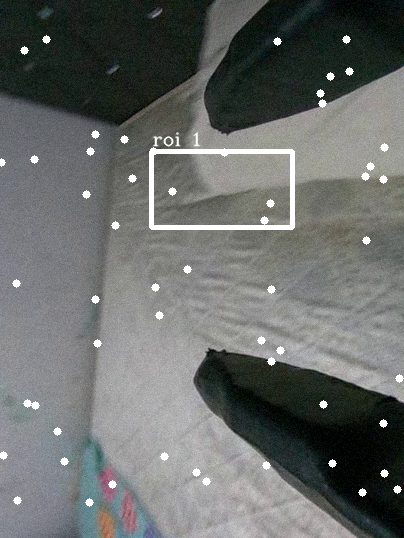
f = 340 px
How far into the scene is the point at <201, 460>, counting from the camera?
78.1 cm
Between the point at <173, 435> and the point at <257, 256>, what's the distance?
53.7 cm
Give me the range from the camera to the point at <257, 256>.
66.6 cm
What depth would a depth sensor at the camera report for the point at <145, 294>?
104.7 cm
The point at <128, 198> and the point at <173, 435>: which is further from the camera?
The point at <128, 198>
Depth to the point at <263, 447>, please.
6.4 cm
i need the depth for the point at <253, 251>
67.5 cm
